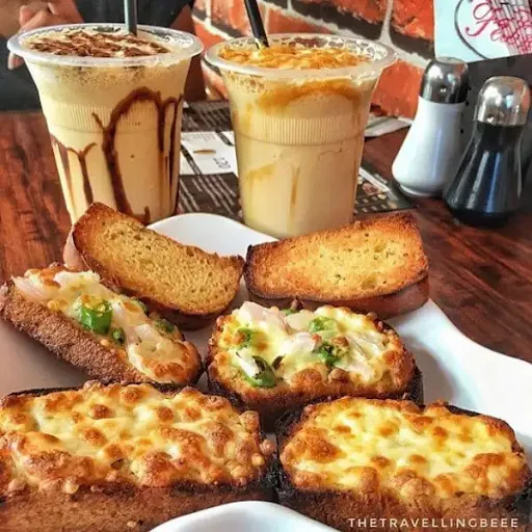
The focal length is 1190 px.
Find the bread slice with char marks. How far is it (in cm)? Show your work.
Pixel: (344, 267)
Edges: (244, 275), (427, 263)
Size in the image = √((427 - 244)² + (275 - 263)²) = 183 px
Physical size ≈ 9.6 cm
Depth = focal length × physical size / size in the image = 1190 × 9.6 / 183 = 62.4 cm
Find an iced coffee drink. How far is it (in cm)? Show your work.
Pixel: (298, 126)
Edges: (292, 234), (304, 34)
Size in the image = √((304 - 292)² + (234 - 34)²) = 200 px
Physical size ≈ 11.0 cm
Depth = focal length × physical size / size in the image = 1190 × 11.0 / 200 = 65.5 cm
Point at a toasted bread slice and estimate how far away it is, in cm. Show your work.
Pixel: (308, 360)
Edges: (208, 355), (414, 362)
Size in the image = √((414 - 208)² + (362 - 355)²) = 206 px
Physical size ≈ 9.3 cm
Depth = focal length × physical size / size in the image = 1190 × 9.3 / 206 = 53.7 cm
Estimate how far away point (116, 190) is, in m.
0.659
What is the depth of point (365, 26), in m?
0.944
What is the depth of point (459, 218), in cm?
73.9
